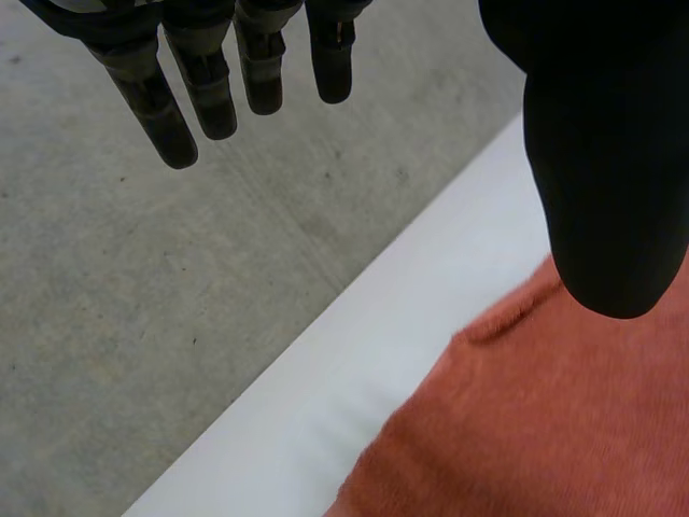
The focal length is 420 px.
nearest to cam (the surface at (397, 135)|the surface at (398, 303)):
The surface at (398, 303).
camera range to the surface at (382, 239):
0.705 metres.
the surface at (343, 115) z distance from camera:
0.680 metres.
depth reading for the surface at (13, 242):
0.487 metres.
